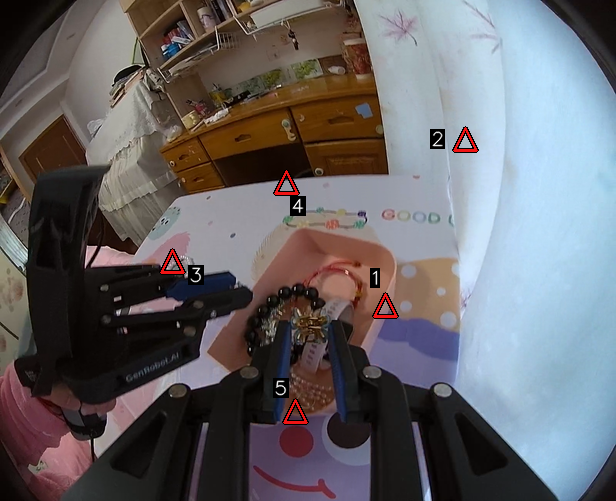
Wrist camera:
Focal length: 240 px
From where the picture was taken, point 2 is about 152 millimeters away.
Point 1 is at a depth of 199 millimeters.
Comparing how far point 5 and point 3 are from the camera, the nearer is point 5.
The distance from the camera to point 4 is 436 millimeters.
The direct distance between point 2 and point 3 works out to 486 millimeters.
